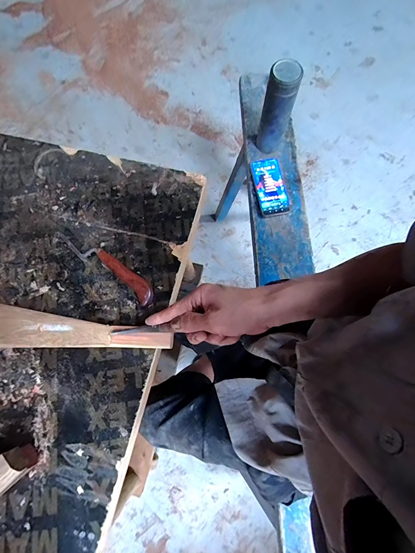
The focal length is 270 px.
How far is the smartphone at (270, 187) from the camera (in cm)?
75.0
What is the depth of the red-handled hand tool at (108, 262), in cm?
44.9
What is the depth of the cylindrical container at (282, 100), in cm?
69.4
